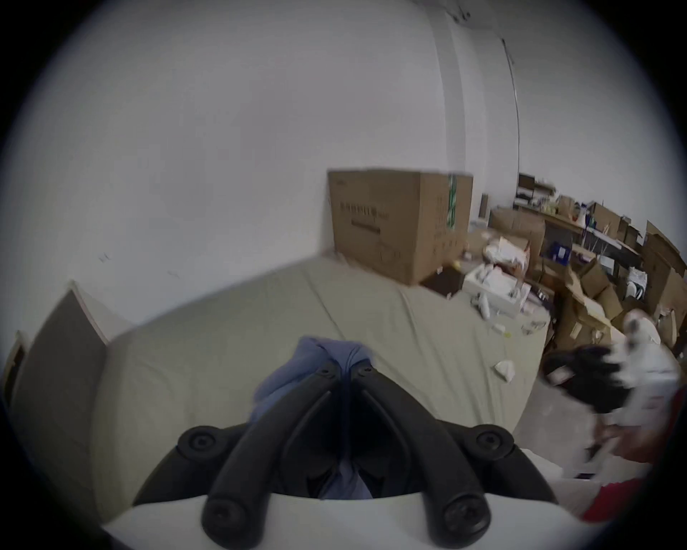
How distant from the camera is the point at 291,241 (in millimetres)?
1084

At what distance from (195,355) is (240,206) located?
67.3 cm

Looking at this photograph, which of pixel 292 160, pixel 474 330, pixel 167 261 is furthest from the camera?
pixel 292 160

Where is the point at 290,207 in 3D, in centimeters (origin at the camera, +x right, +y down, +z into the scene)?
(-27.8, -36.1, 100.6)

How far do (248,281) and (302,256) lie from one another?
0.350 m

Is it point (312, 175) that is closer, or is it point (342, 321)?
point (342, 321)

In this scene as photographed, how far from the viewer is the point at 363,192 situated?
90.2 cm

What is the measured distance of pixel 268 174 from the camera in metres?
0.863

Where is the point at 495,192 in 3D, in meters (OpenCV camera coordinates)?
(1.973, -1.086, 2.020)

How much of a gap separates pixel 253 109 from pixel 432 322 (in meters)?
1.182

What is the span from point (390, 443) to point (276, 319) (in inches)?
27.88

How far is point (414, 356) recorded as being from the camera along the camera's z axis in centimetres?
53.5

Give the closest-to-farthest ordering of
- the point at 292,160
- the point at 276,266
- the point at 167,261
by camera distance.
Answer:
the point at 167,261
the point at 292,160
the point at 276,266

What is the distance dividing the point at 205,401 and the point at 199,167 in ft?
2.917

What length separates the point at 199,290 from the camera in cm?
85.5

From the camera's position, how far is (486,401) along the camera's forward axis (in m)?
0.368

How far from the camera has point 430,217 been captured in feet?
2.445

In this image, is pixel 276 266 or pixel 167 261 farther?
pixel 276 266

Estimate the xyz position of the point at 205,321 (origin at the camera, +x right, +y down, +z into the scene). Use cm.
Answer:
(-57.1, 18.6, 70.1)

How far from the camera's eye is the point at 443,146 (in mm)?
1587

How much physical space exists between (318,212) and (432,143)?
1.314 m

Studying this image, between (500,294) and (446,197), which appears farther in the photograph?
(446,197)

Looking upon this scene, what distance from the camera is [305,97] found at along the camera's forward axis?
0.777 metres
